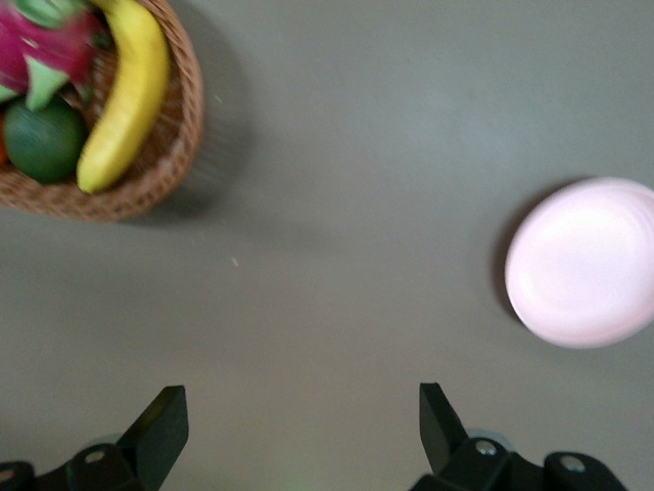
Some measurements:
Would tapping the banana from the left move it closer to the middle of the image?
1: no
2: yes

2

If the gripper moved a little to the right in this view, would it get closer to the banana?
1: yes
2: no

2

Would rotating the camera to the right push the magenta dragon fruit at 48,36 further from the centre of view?
1: yes
2: no

1

